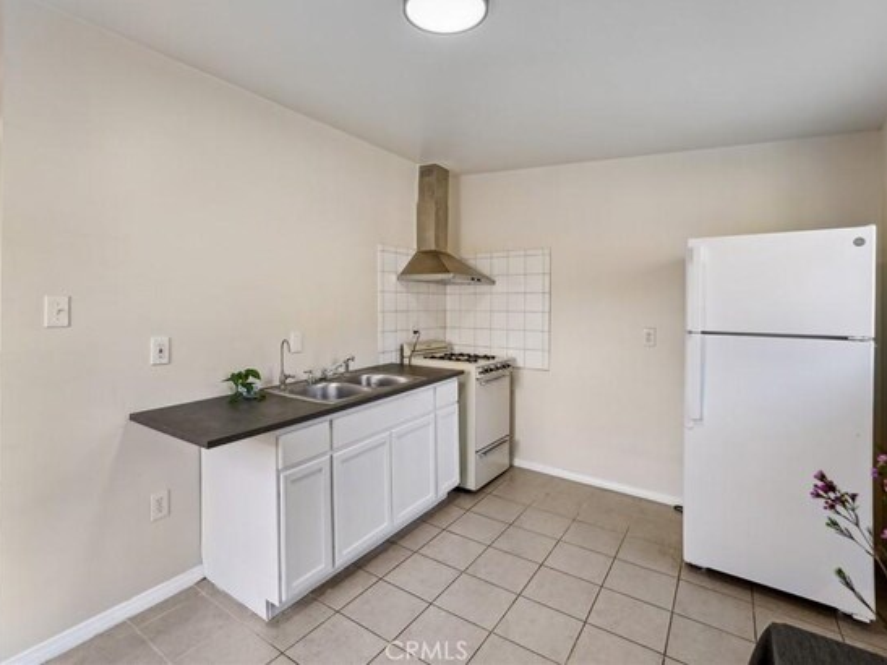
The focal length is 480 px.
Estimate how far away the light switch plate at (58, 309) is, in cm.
177.4
